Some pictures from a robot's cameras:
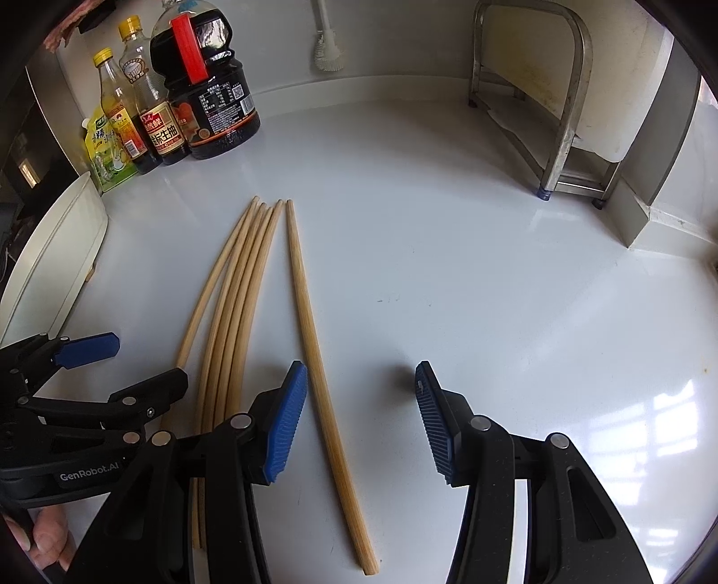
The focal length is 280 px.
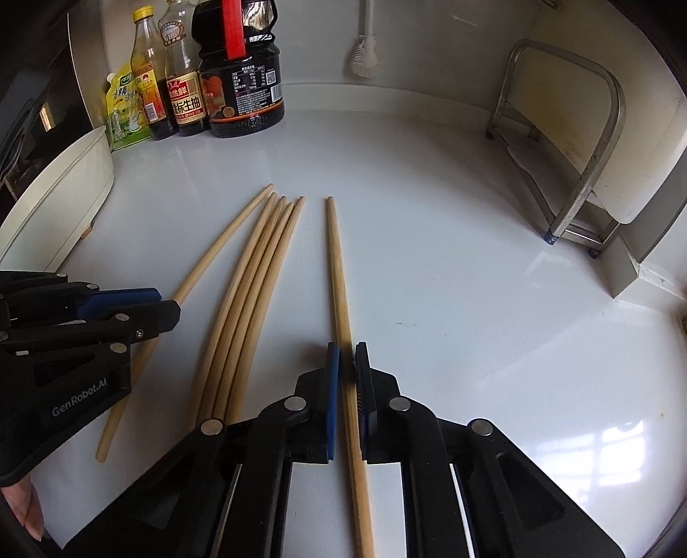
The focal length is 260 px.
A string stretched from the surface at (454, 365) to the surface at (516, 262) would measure 3.9 in.
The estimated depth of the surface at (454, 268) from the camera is 6.3 in.
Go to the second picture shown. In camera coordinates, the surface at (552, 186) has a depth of 7.6 in.
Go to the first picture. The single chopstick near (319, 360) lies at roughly 5.3 in from the camera.
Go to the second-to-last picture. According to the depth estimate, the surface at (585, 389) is 4.3 in from the camera.
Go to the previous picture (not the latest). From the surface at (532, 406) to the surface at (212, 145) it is 15.1 in.
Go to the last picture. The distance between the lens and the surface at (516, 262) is 6.5 in.
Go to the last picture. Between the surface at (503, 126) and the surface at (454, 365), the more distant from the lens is the surface at (503, 126).
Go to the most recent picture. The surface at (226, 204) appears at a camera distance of 7.5 in.
